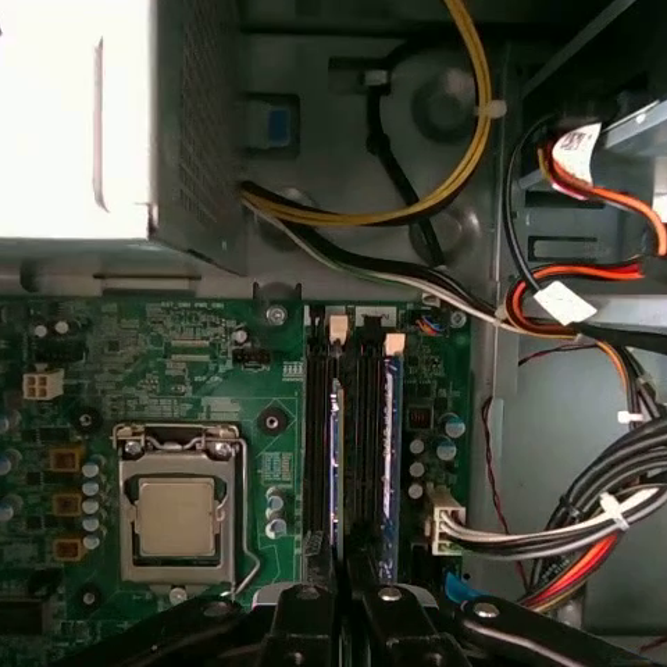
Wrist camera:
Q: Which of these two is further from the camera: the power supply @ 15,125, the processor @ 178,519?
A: Between the power supply @ 15,125 and the processor @ 178,519, the object deeper in the scene is the processor.
